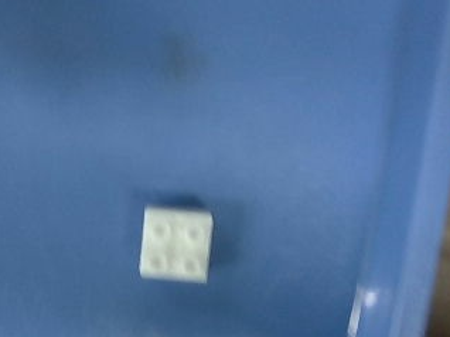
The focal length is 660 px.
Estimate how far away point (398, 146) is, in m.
0.320
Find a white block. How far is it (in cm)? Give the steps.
Position in the image: (177, 235)
Edges: (141, 241), (210, 247)
Size in the image = sqrt((210 - 141)^2 + (247 - 241)^2) = 69 px
Real size: about 3.3 cm
Distance from the camera = focal length * real size / size in the image = 660 * 3.3 / 69 = 31.6 cm
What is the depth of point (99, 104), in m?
0.325
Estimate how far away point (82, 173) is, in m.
0.331
